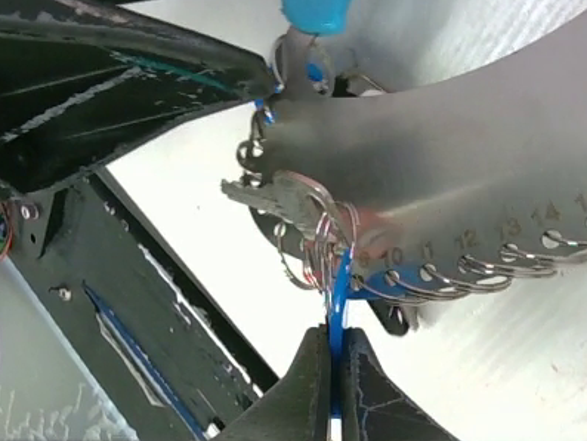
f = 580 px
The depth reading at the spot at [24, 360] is forty-four centimetres.
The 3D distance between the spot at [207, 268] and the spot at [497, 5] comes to seventeen centimetres.
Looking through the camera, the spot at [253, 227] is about twenty-five centimetres away.
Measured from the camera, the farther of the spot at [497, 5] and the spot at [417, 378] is the spot at [417, 378].
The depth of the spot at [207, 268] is twenty-eight centimetres.
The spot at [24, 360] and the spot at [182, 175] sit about twenty-five centimetres from each other.
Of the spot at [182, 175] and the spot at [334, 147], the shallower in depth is the spot at [334, 147].
